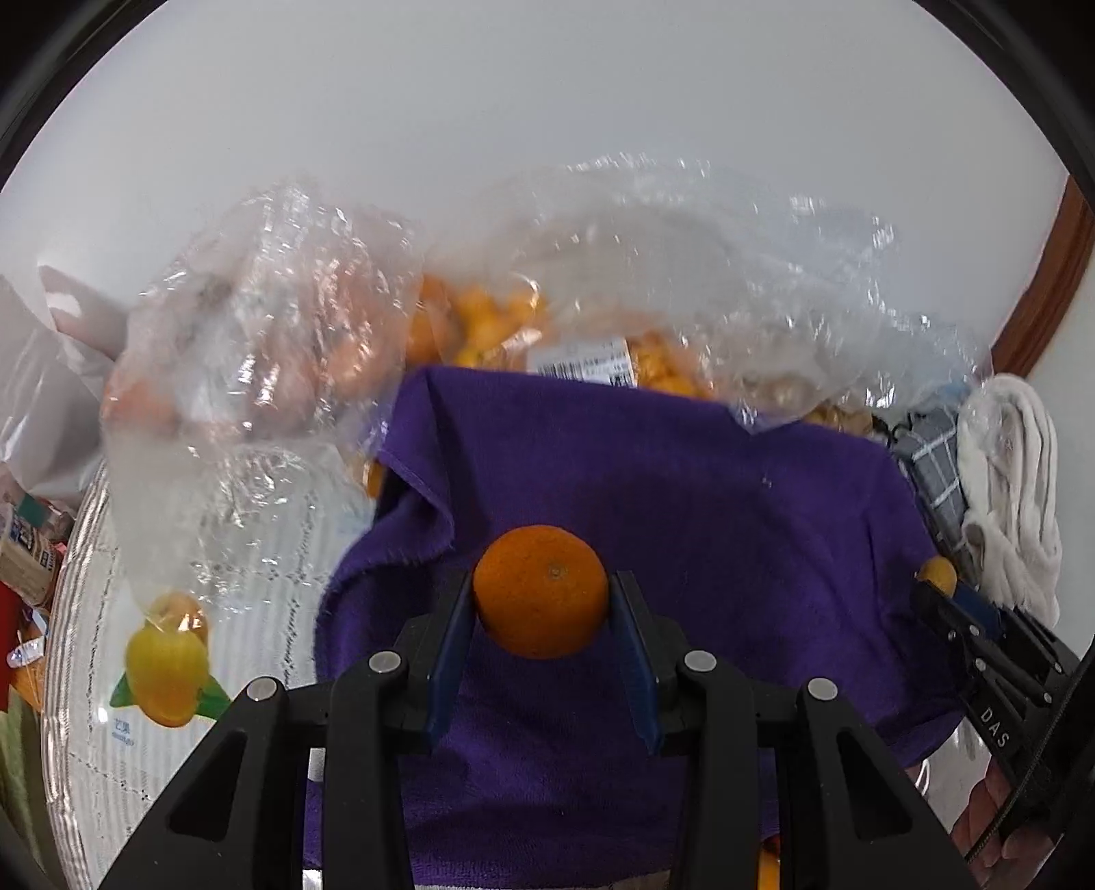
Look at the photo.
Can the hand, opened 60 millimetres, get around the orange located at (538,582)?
Yes
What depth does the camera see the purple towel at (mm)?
I'd estimate 207 millimetres.
